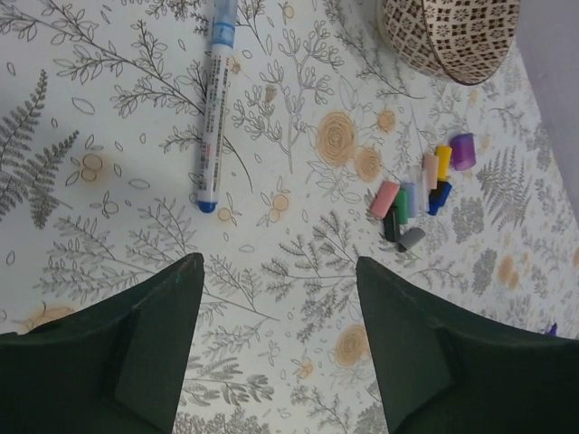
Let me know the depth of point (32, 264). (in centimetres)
Close to 16.8 centimetres.
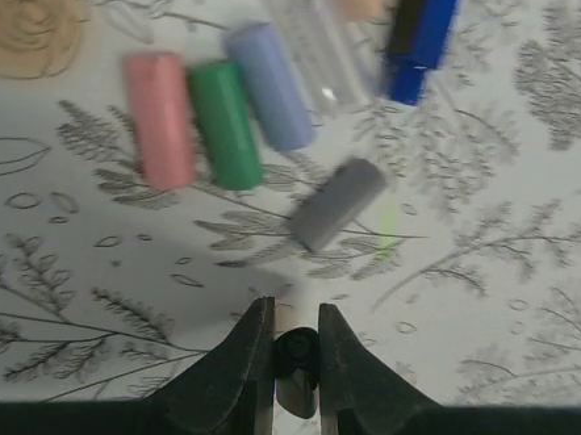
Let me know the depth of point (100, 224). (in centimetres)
Close to 12.9 centimetres.
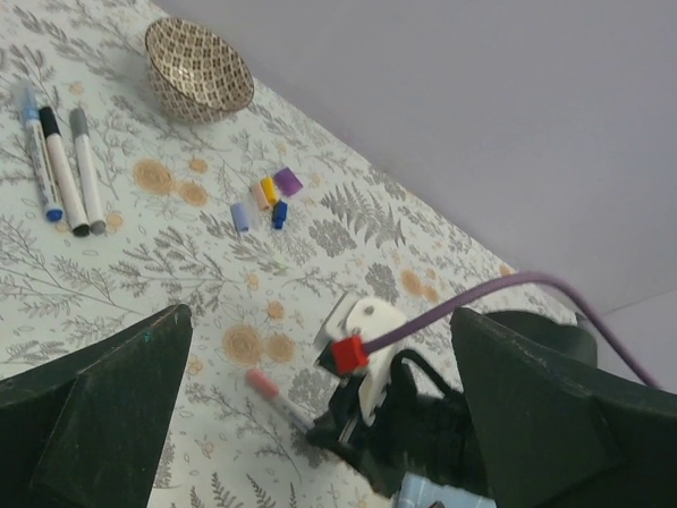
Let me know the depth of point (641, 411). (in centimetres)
Close to 6.5 centimetres.
